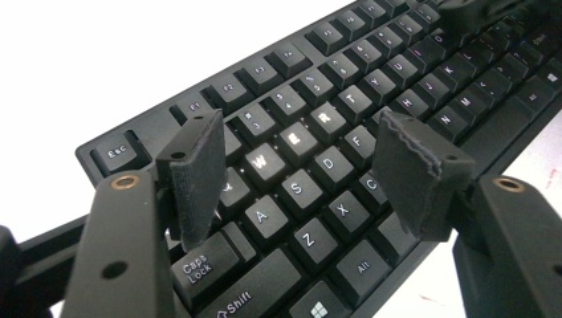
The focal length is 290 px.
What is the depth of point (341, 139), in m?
0.135
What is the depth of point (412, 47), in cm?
16.2
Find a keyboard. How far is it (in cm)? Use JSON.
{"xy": [309, 253], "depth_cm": 11.0}
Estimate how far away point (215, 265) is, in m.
0.105
